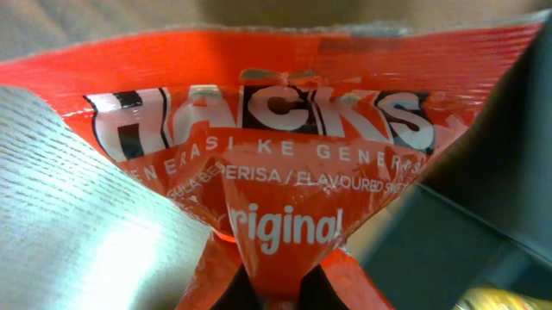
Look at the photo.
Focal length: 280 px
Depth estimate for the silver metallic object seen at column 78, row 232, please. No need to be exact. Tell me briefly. 16 cm.
